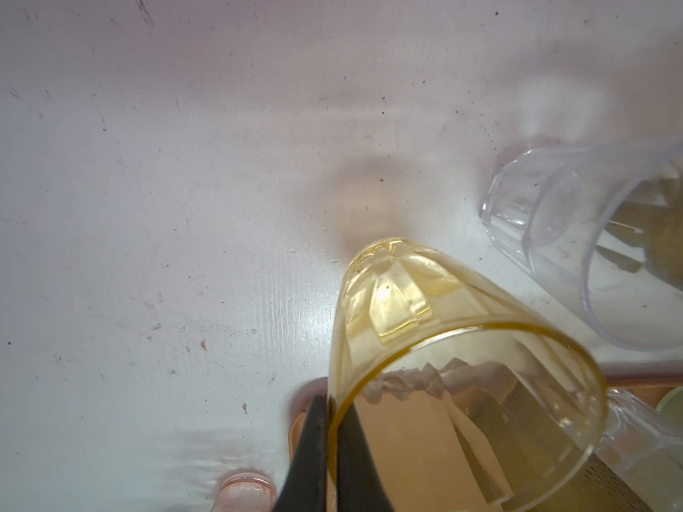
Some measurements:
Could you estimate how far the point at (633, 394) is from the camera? It's 25.3 centimeters away.
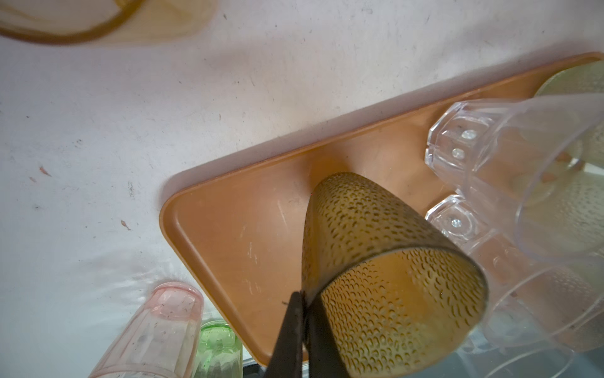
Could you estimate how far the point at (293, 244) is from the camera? It's 21.0 centimeters away.
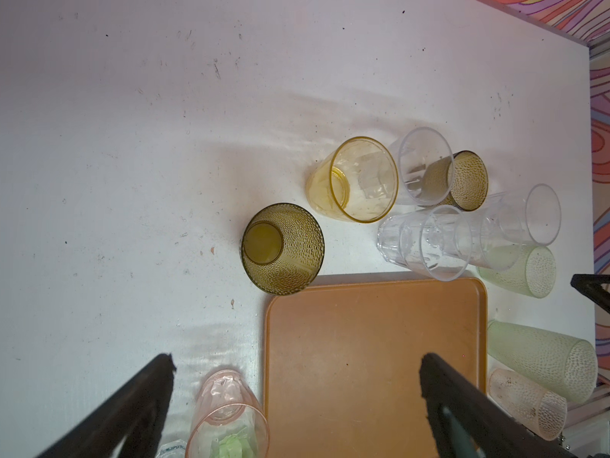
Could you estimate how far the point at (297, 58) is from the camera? It's 33.2 centimeters away.
